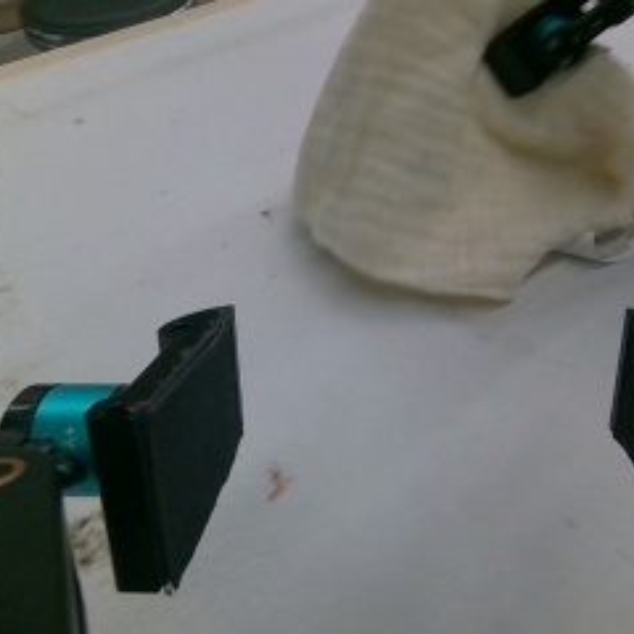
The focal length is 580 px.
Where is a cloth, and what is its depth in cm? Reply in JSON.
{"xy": [447, 173], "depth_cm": 22.8}
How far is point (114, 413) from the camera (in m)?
0.070
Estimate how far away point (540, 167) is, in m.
0.239
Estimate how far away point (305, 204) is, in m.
0.244
